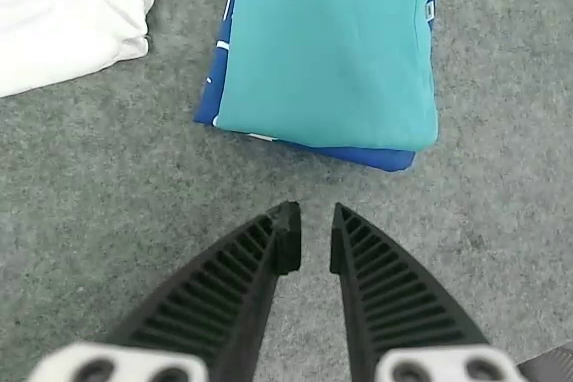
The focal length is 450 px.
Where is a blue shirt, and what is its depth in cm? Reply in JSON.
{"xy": [380, 157], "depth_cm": 31.2}
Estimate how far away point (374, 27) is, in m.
0.306
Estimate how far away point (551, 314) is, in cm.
38.1
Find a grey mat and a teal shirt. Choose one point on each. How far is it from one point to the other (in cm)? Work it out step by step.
Grey mat: at (120, 162), depth: about 27.6 cm
Teal shirt: at (330, 32), depth: about 29.8 cm
Gap in the image plane: about 15.4 cm
Depth gap = 29.8 - 27.6 = 2.2 cm
Total distance = sqrt(gap in the image plane^2 + depth gap^2) = sqrt(15.4^2 + 2.2^2) = 15.6 cm
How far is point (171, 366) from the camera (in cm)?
7.0
